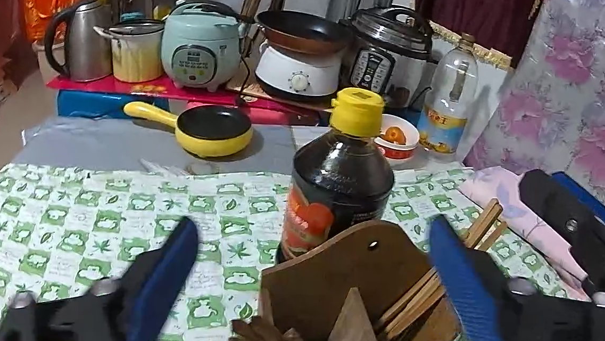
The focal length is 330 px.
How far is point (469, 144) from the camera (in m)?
0.80
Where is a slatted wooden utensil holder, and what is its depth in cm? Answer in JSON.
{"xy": [303, 294], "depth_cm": 21.8}
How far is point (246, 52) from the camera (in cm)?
87.7
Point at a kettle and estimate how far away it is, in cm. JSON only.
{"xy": [87, 51], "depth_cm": 71.5}
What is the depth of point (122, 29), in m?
0.71
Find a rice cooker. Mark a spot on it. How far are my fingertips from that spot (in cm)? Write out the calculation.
Where the fingertips would meet: pixel (314, 218), depth ~ 13.1 cm
Rice cooker: pixel (386, 61), depth ~ 82.0 cm
Forward = object depth - fingertip depth = 82.0 - 13.1 = 68.9 cm
Right of the fingertips ~ 18.3 cm
Down from the fingertips ~ -21.8 cm
Straight-line distance = sqrt(forward**2 + right**2 + down**2) = sqrt(68.9**2 + 18.3**2 + (-21.8)**2) = 74.5 cm
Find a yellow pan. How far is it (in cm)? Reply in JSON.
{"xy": [208, 131], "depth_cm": 59.0}
